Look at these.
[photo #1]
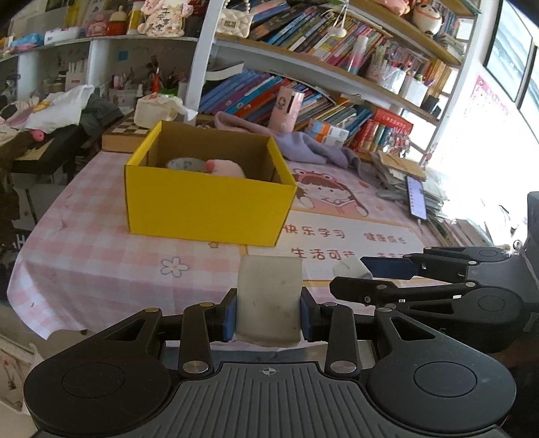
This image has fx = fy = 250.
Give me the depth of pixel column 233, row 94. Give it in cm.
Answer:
75.0
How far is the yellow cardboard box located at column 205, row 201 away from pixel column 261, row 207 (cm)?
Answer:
8.0
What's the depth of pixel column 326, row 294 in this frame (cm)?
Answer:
36.8
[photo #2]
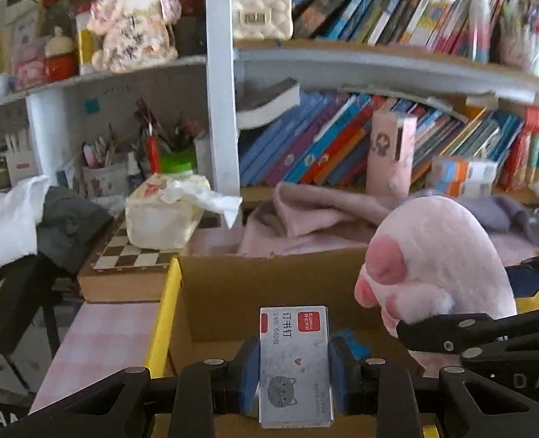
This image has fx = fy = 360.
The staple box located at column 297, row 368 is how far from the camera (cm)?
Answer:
12.6
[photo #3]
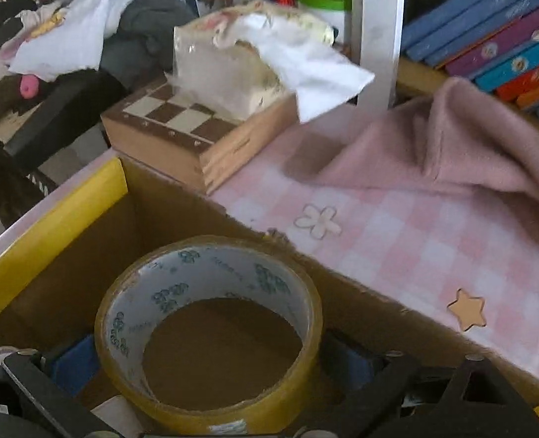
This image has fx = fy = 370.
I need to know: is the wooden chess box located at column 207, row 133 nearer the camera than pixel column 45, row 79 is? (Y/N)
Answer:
Y
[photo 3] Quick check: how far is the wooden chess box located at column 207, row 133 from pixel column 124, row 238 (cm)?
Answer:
13.5
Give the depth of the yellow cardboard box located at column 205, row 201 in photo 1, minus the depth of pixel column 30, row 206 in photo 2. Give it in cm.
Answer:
-19.1
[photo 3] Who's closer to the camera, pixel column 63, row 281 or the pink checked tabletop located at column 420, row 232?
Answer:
pixel column 63, row 281
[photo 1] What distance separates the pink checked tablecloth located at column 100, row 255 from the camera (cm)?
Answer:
29.7
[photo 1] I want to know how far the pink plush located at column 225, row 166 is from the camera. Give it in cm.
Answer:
42.9
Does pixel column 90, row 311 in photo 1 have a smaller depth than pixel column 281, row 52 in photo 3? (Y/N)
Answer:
N
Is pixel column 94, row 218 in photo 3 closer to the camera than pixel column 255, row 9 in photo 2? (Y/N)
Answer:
Y
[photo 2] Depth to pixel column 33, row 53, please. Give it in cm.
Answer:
57.4
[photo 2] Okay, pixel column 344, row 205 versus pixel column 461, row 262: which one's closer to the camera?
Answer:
pixel column 461, row 262
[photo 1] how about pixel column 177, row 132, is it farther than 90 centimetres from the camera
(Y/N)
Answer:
N
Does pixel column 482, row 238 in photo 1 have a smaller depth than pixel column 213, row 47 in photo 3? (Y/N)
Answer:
N
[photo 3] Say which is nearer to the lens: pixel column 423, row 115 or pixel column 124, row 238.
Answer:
pixel column 124, row 238
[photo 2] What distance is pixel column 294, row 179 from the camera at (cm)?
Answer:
71.8
